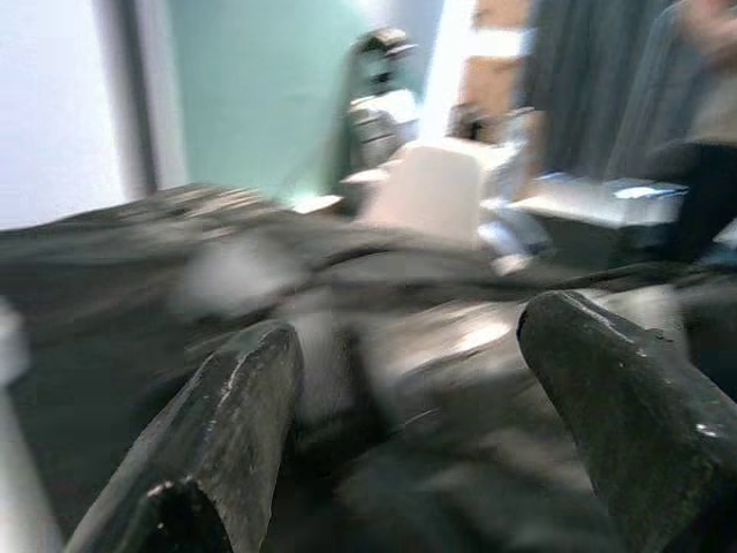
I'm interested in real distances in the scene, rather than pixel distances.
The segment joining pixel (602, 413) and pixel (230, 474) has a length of 57 millimetres.
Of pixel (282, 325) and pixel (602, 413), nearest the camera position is pixel (602, 413).
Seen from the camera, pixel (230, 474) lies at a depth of 63 millimetres.
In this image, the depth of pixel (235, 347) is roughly 81 millimetres.
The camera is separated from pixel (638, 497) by 66 millimetres.
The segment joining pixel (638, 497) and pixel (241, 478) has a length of 56 millimetres.
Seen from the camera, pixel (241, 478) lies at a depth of 65 millimetres.
